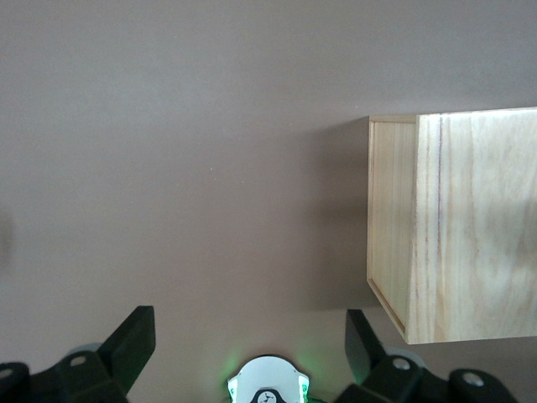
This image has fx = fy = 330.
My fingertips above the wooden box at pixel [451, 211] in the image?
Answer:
no
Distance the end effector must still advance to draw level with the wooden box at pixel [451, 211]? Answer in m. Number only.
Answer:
0.285
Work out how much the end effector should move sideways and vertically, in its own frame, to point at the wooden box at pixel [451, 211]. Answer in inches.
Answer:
10.2 to the right; 1.1 up
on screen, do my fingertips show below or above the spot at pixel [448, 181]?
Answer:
below
